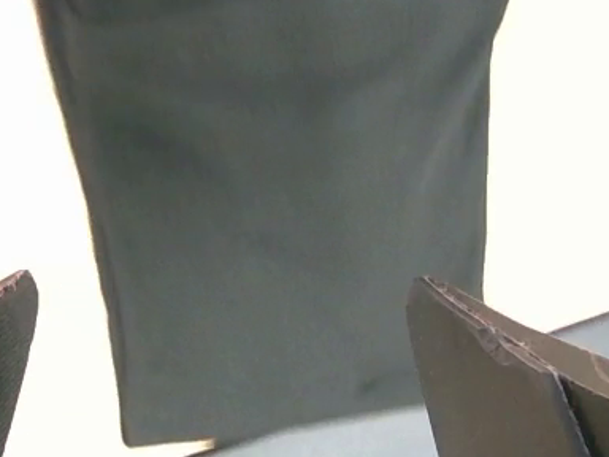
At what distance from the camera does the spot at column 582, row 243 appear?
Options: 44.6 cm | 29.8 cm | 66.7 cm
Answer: 29.8 cm
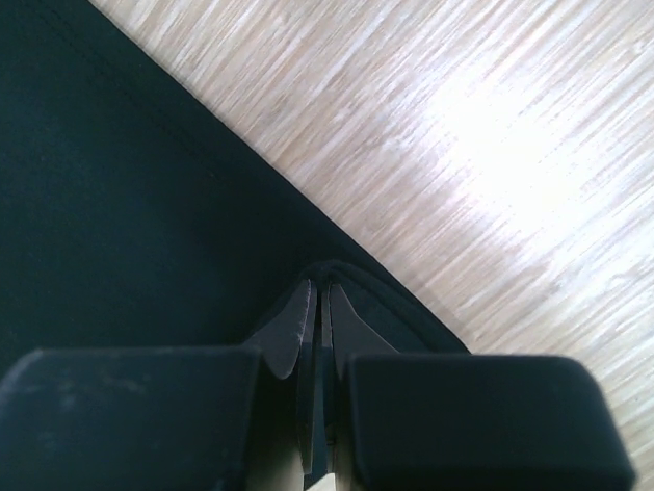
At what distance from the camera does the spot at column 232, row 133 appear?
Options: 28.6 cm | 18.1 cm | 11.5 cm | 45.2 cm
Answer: 18.1 cm
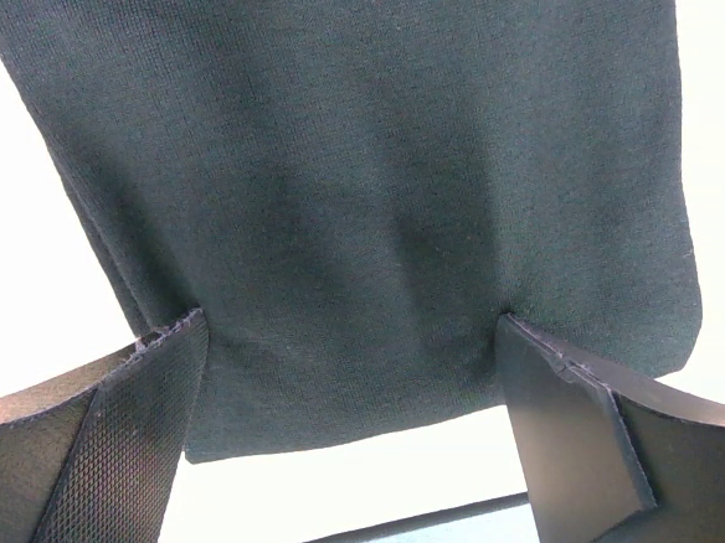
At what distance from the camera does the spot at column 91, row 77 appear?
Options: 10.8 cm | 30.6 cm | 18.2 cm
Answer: 10.8 cm
